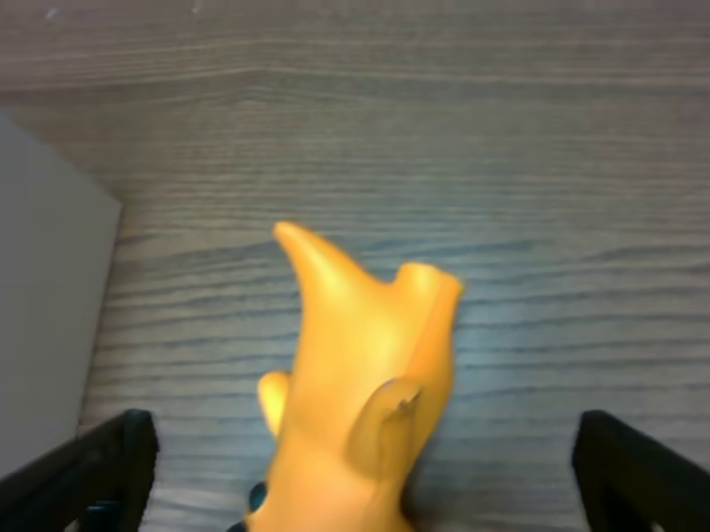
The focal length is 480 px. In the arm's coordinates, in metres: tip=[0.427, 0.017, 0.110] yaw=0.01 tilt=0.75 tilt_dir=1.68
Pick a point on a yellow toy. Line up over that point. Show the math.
Yellow toy: at (354, 408)
Spot straight below the gripper: (371, 433)
Gap right in the picture ≈ -0.007 m
Gap up in the picture ≈ 0.008 m
Picture right, in the arm's axes = (cos(yaw), sin(yaw)) = (cos(0.01), sin(0.01)) = (1.000, 0.010)
Picture up, in the arm's axes = (-sin(yaw), cos(yaw)) = (-0.010, 1.000)
Move = gap right × picture right + gap up × picture up = -0.007 × (1.000, 0.010) + 0.008 × (-0.010, 1.000) = (-0.007, 0.008) m
Goal = tip + move = (0.427, 0.017) + (-0.007, 0.008) = (0.420, 0.025) m
Distance to move = √((-0.007)² + 0.008²) = 0.011 m
Lined up to begin with (within 0.02 m)? 0.011 < 0.02, so yes
